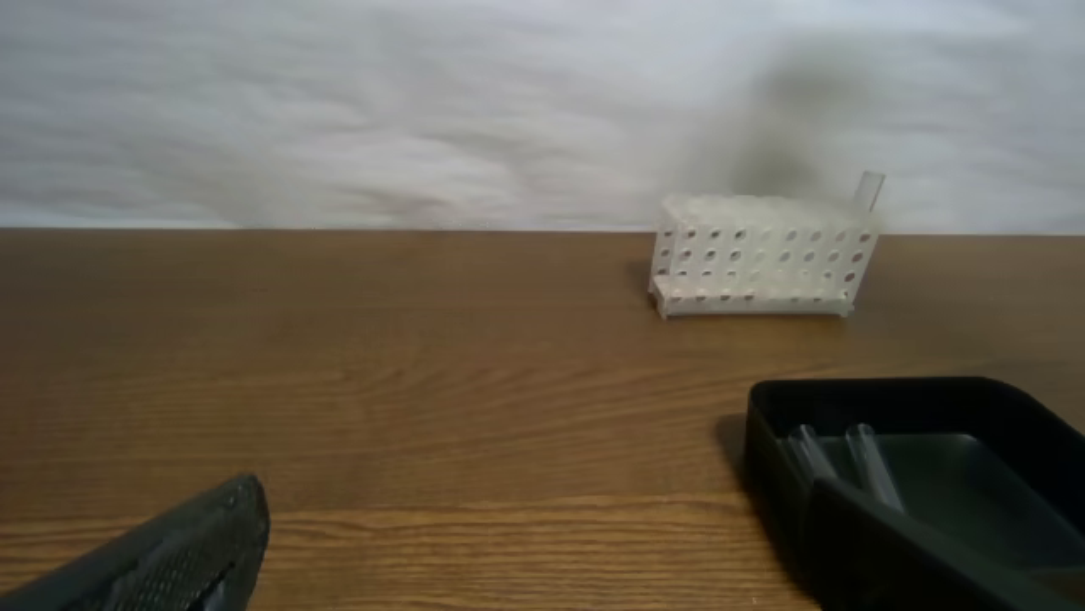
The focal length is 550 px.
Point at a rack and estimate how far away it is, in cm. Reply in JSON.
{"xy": [763, 260], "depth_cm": 46.8}
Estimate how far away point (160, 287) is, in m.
0.495
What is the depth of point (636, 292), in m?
0.525
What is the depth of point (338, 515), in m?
0.296
